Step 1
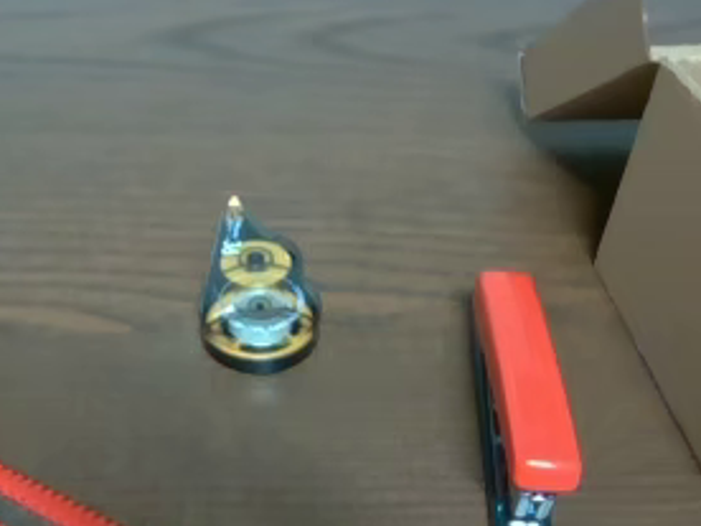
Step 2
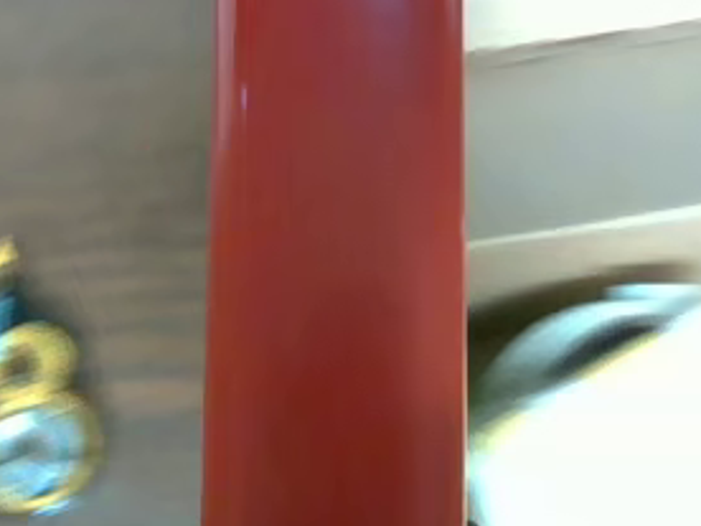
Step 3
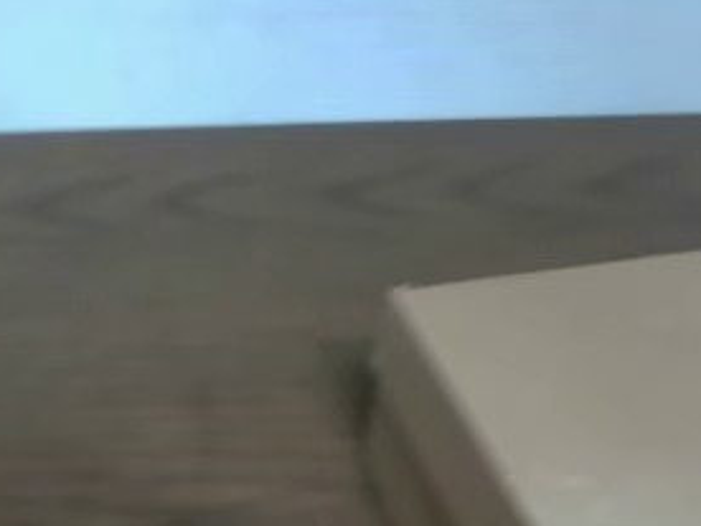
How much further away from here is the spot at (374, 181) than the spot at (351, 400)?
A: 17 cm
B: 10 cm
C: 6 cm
A
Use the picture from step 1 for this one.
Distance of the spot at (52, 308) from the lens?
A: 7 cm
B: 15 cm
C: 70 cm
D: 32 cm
D
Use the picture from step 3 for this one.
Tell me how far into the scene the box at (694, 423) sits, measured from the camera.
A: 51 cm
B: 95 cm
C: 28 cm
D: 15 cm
C
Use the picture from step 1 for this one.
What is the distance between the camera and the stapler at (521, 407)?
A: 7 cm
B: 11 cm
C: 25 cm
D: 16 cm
C
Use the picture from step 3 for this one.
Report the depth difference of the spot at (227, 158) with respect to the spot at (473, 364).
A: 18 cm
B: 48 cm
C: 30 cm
C
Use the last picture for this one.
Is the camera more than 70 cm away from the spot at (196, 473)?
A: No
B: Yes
A
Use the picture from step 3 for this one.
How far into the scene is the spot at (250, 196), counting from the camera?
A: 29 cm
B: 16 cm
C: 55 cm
C
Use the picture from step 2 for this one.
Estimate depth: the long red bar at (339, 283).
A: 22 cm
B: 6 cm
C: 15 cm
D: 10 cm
B
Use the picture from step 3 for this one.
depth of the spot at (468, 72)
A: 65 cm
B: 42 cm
A
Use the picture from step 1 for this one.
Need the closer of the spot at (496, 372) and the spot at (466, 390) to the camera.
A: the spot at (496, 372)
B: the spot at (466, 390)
A
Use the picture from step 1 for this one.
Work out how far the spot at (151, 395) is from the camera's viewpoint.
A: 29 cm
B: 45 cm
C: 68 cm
A
